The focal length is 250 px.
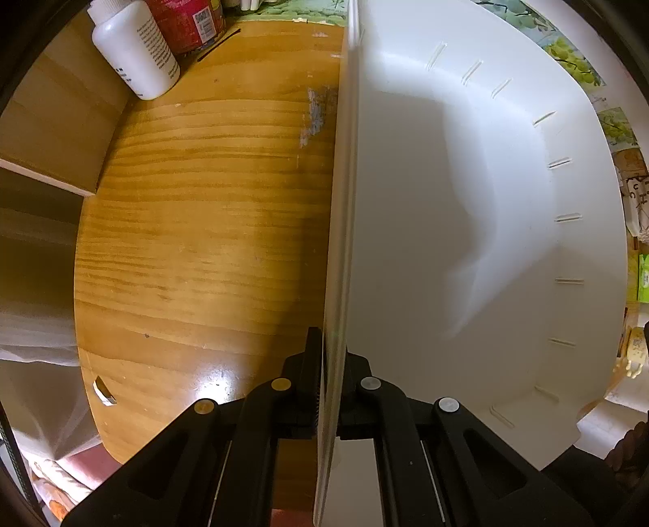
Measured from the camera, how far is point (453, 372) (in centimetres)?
17.9

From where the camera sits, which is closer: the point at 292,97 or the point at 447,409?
the point at 447,409

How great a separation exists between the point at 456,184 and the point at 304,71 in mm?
169

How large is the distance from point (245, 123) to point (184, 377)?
21.5cm

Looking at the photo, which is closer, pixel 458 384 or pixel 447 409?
pixel 447 409

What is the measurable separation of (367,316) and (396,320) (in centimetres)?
2.2

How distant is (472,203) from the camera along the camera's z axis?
18.1cm

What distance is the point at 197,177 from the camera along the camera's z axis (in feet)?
0.55

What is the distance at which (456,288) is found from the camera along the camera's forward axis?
0.592 ft

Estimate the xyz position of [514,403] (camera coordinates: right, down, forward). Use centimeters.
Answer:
(20.2, 14.1, 17.9)

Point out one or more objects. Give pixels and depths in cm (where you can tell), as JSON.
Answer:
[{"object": "large white plastic bin", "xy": [466, 226], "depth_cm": 18.1}, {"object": "red container", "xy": [185, 22]}, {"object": "white bottle", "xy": [134, 56]}]

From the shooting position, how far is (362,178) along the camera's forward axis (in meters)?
0.18

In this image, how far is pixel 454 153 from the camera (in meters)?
0.18

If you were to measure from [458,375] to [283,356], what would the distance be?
0.15 meters

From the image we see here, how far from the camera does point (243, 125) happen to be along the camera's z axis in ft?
0.56

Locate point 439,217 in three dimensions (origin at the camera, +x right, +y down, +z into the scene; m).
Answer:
(0.091, -0.042, 0.179)

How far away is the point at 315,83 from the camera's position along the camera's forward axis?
0.577ft

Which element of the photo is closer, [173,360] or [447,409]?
[447,409]
